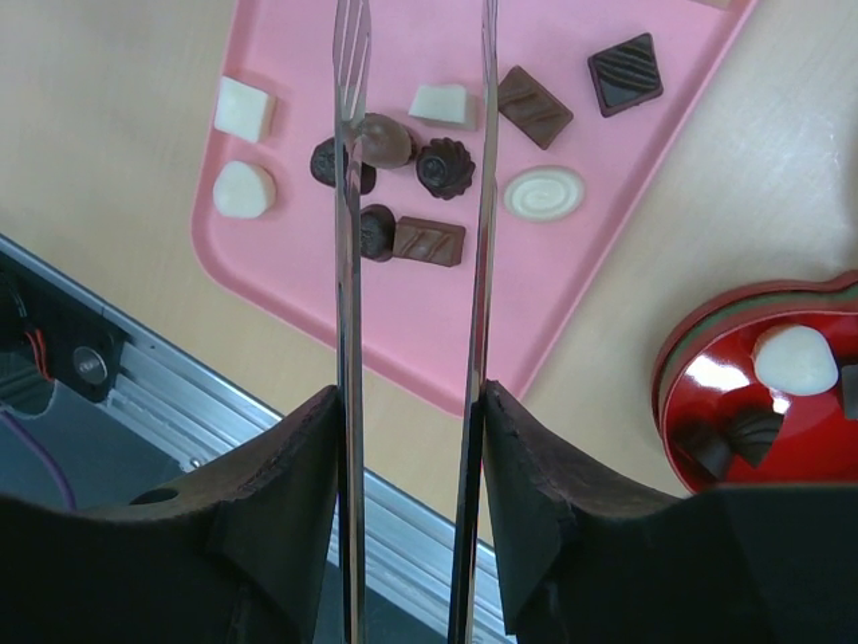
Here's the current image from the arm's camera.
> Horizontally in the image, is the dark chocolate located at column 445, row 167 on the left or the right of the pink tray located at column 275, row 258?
right
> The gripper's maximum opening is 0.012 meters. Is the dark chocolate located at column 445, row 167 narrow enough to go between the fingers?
no
